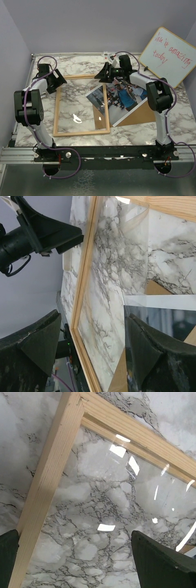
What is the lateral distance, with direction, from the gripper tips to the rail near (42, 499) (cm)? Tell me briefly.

Something like 2.6 cm to the left.

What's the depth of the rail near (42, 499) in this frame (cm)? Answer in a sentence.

I'd say 15.6 cm.

